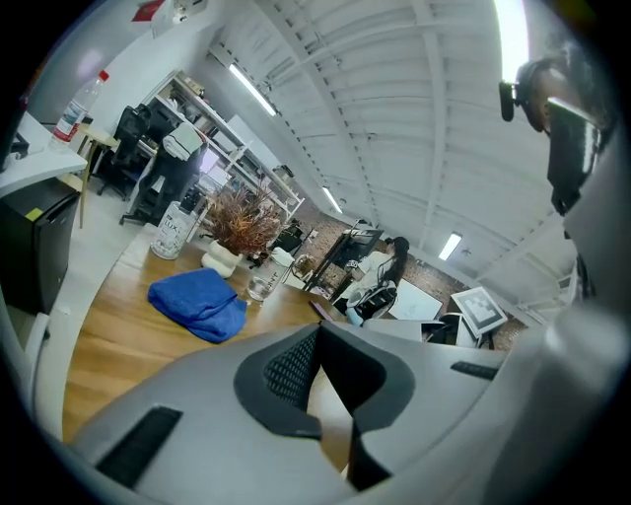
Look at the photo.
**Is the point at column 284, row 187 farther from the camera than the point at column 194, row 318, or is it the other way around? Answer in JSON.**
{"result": "point at column 284, row 187"}

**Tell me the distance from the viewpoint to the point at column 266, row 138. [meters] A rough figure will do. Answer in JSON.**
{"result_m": 2.7}

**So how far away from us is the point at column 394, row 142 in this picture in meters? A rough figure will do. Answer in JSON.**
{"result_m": 1.7}

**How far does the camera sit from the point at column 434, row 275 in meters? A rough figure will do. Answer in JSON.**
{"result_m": 3.1}

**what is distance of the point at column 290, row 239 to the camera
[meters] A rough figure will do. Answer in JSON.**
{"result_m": 2.6}

